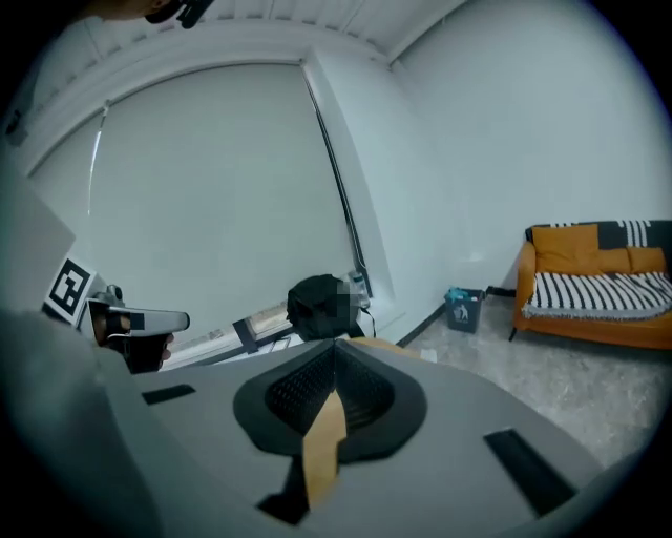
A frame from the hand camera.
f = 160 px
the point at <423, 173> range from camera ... 1.114 metres
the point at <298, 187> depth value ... 0.947 metres
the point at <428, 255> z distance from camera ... 1.125 metres
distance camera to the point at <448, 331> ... 1.033 metres
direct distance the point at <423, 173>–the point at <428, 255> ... 0.686 metres
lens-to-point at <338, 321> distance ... 0.826 metres
